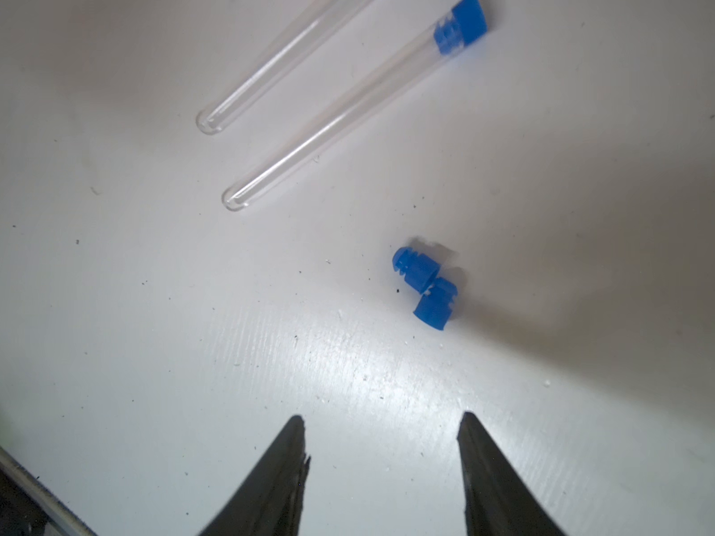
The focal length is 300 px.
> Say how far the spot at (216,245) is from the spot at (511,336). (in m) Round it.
Around 0.18 metres.
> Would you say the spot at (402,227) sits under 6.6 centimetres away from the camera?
No.
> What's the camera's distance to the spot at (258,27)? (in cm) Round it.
Around 18 centimetres.
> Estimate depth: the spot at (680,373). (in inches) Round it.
Around 5 inches.
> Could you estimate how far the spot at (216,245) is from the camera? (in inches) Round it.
Around 8 inches.
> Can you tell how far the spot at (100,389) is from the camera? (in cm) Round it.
Around 25 centimetres.
